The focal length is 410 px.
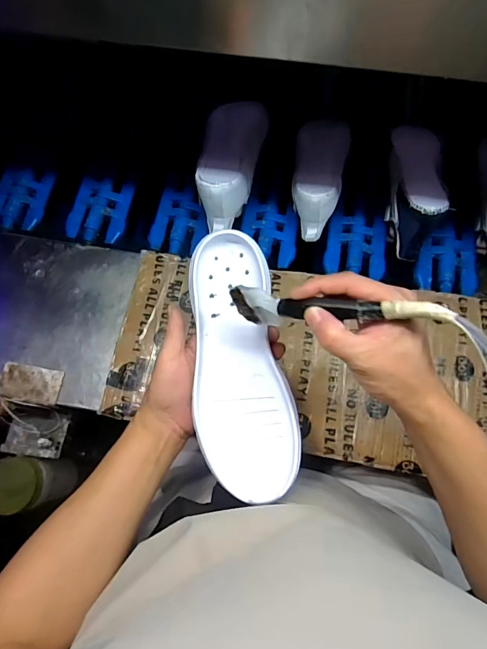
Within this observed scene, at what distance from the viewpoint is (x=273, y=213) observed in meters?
0.67

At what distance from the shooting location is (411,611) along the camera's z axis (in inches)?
9.73

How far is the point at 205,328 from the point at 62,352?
25.8cm

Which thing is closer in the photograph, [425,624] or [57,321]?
[425,624]

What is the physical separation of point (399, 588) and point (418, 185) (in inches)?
19.78

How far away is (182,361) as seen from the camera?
0.42m

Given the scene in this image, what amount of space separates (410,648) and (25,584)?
0.32 meters

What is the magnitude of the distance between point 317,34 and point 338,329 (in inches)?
19.09

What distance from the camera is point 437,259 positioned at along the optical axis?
0.64 metres

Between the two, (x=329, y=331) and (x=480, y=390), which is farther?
(x=480, y=390)

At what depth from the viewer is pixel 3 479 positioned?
1.848 feet

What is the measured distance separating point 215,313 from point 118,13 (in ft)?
1.89

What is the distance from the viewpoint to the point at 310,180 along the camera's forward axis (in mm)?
588

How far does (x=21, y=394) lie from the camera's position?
55.3 cm

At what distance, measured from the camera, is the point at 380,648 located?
8.46 inches

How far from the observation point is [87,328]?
0.59m

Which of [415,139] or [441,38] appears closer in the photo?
[441,38]

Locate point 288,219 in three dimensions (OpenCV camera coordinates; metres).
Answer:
(0.073, -0.169, 0.663)

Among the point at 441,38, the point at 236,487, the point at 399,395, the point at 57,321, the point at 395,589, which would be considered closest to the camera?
the point at 395,589

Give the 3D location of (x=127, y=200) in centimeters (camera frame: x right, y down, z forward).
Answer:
(-19.3, -20.7, 68.7)

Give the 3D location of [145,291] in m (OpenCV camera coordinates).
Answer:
(-0.141, -0.047, 0.594)

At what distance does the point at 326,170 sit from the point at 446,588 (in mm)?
509

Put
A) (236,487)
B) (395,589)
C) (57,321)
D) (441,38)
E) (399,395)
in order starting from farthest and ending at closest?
(57,321), (441,38), (236,487), (399,395), (395,589)
